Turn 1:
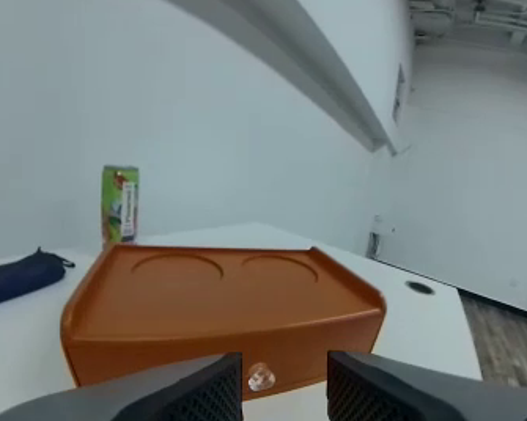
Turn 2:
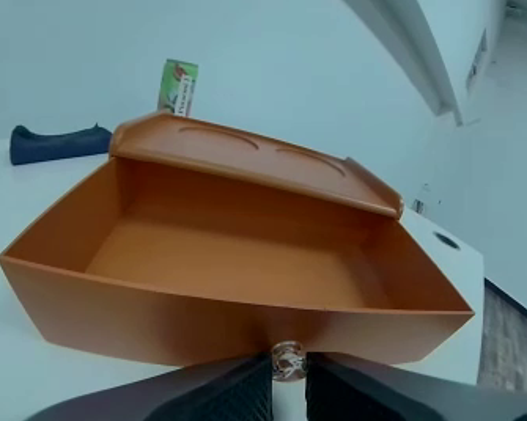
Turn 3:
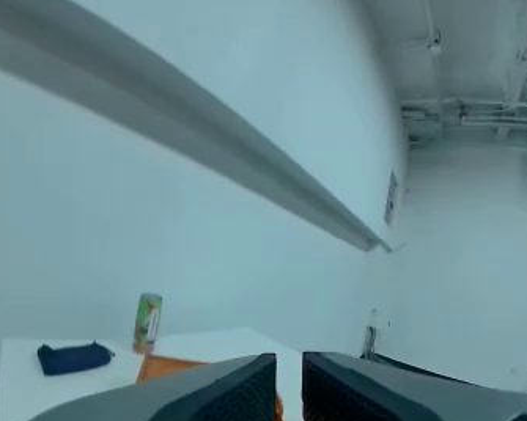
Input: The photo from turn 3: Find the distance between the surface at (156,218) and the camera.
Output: roughly 73.9 centimeters
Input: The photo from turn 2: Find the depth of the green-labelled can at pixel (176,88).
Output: roughly 36.3 centimeters
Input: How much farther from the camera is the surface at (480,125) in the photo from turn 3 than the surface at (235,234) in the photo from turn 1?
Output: 145.4 centimeters
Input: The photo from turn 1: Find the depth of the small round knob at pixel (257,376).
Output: roughly 14.2 centimeters
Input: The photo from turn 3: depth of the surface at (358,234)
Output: roughly 208.6 centimeters
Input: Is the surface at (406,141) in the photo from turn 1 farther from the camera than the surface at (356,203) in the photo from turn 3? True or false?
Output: true
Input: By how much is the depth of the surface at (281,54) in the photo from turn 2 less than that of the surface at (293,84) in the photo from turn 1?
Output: 28.6 centimeters
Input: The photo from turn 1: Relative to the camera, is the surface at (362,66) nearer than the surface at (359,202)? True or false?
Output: true
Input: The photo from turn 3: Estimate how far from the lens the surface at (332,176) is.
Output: roughly 126.6 centimeters
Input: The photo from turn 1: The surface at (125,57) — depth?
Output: roughly 45.5 centimeters
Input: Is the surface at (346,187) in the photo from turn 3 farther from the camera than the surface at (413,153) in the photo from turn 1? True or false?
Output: false
